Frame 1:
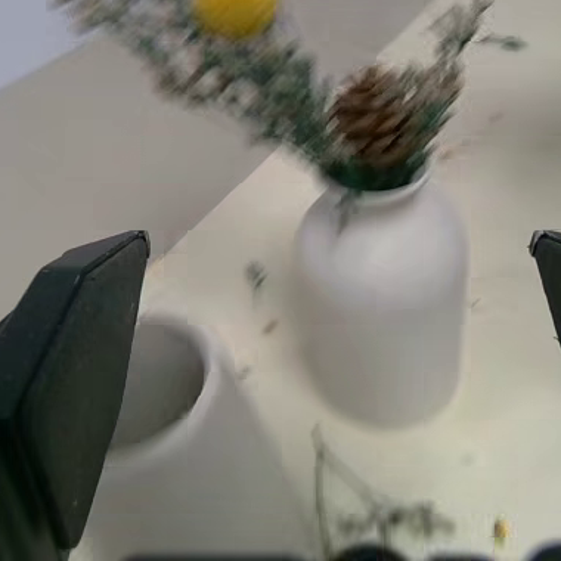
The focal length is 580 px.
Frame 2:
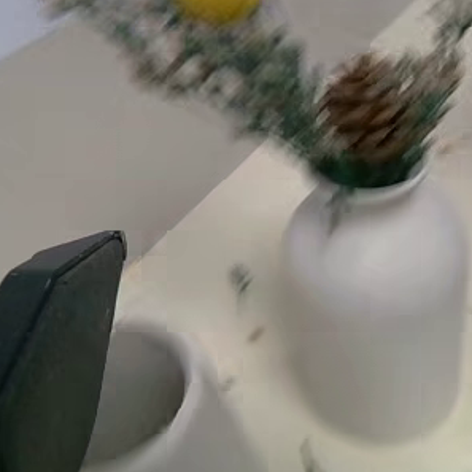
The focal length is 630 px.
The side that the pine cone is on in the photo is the right.
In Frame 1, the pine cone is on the right.
